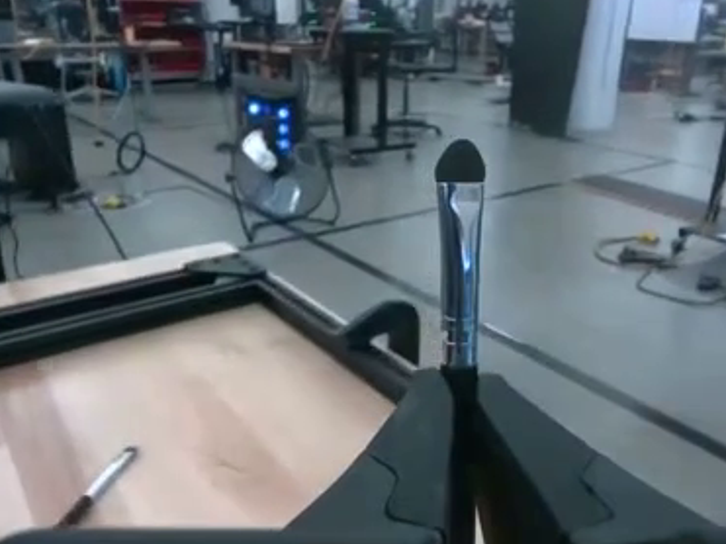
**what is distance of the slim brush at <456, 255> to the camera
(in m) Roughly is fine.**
Its depth is about 0.10 m.

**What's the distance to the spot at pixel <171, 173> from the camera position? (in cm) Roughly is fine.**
I'd say 428 cm.

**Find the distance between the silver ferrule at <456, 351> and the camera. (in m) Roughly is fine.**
Roughly 0.10 m.

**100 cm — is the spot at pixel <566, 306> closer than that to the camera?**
Nope.

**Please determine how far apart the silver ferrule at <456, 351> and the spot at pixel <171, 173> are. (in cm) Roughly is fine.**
They're about 442 cm apart.

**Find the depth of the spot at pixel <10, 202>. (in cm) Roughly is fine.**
I'd estimate 360 cm.

